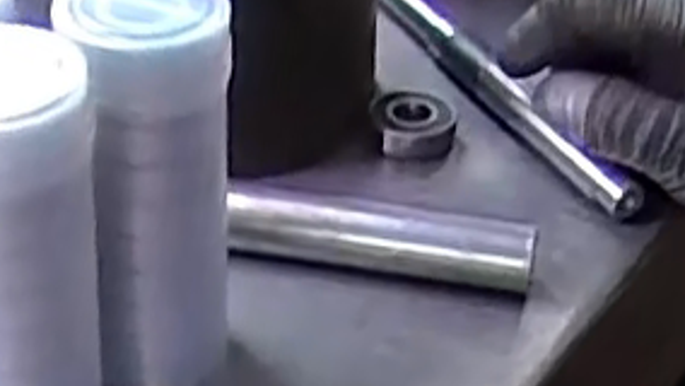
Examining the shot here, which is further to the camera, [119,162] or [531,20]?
[531,20]

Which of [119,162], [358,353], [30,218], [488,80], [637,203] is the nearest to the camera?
[30,218]

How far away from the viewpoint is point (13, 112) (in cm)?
30.2

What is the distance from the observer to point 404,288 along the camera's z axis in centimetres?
44.4

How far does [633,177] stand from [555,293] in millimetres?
54

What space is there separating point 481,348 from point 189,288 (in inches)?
3.91

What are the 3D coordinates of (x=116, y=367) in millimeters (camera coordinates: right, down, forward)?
(-65, 50, 395)

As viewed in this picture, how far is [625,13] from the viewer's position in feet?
1.545

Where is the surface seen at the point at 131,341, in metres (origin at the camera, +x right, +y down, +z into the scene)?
(-0.059, 0.042, 0.387)

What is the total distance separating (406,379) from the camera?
0.409 meters

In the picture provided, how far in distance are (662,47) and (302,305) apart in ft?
0.506

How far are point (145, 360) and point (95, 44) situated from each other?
0.346ft

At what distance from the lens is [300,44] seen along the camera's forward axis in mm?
483

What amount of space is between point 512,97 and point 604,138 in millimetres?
59

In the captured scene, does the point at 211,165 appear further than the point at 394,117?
No

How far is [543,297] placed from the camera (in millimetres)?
443

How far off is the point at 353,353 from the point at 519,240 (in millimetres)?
67

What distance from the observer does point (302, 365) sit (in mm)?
408

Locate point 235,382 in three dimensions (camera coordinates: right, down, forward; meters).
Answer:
(-0.032, 0.056, 0.405)

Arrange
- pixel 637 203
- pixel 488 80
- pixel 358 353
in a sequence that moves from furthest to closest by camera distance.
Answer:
pixel 488 80 > pixel 637 203 > pixel 358 353

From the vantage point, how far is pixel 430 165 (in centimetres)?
50.5

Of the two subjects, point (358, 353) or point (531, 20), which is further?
point (531, 20)

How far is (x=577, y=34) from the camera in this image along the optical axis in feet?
1.540
